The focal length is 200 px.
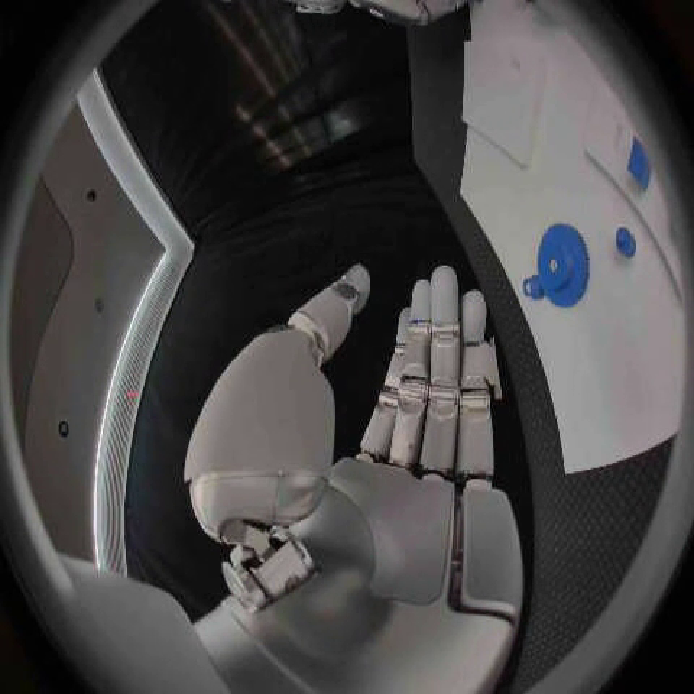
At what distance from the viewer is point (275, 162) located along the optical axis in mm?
960

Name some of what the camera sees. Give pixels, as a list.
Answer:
- gear (558, 262)

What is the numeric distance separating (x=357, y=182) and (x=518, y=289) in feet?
3.50

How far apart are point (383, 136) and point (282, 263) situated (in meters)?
0.84

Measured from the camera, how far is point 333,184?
1.01 m

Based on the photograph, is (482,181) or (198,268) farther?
(198,268)

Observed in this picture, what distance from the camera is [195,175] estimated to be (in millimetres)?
861

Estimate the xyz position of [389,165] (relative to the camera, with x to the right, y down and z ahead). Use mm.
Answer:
(227, -854, 955)

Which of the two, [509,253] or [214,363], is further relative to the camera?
[214,363]

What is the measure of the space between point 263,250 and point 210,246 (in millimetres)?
657

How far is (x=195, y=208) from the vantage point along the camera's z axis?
1.04 m

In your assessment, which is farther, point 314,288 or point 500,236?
point 314,288

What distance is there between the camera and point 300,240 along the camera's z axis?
912 mm

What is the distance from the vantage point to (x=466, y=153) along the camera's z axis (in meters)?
0.22

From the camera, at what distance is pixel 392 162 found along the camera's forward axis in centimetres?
96.3

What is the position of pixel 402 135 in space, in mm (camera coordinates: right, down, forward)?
(302, -993, 873)

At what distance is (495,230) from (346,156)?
1.13 metres

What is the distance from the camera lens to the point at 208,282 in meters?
1.03
